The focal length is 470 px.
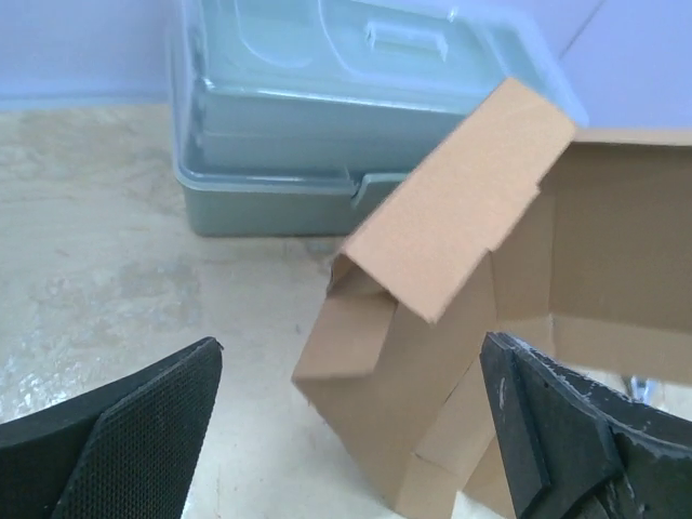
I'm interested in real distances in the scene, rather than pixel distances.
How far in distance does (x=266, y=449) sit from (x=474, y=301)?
0.245 m

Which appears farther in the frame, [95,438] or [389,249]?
[389,249]

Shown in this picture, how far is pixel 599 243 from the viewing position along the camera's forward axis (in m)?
0.407

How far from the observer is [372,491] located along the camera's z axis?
1.429 ft

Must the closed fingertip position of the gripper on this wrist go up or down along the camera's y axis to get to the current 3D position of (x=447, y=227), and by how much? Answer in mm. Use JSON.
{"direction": "up", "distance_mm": 43}

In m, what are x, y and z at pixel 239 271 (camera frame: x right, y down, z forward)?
(-0.114, 0.014, 0.513)

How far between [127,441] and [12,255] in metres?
0.456

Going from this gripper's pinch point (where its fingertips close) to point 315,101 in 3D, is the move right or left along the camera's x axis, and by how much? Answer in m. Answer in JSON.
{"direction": "left", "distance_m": 0.029}

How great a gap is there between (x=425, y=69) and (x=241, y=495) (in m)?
0.419

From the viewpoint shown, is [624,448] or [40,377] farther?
[40,377]

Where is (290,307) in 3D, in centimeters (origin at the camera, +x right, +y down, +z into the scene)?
(-5.9, 5.2, 50.8)

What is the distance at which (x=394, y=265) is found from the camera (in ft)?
0.787

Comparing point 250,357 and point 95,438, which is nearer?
point 95,438

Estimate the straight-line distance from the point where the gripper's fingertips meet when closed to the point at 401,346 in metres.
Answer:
0.236

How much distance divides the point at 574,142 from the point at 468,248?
0.126m

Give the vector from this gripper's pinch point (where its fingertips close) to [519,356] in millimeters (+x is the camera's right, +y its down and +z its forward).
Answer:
(40, -1, -32)

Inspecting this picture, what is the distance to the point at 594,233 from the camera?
401 millimetres

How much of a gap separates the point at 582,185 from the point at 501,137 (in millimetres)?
132

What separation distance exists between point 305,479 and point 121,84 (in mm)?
501

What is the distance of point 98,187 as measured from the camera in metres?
0.515

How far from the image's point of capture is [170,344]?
455mm

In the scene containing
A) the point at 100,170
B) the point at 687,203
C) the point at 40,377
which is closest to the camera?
the point at 687,203

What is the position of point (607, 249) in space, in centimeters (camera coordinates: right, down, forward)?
(24.1, -1.0, 40.8)

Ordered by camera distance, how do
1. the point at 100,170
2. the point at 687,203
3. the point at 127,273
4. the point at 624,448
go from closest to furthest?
1. the point at 624,448
2. the point at 687,203
3. the point at 127,273
4. the point at 100,170

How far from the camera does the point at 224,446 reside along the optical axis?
1.393ft

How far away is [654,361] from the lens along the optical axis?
18.47 inches

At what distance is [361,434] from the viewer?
1.168 ft
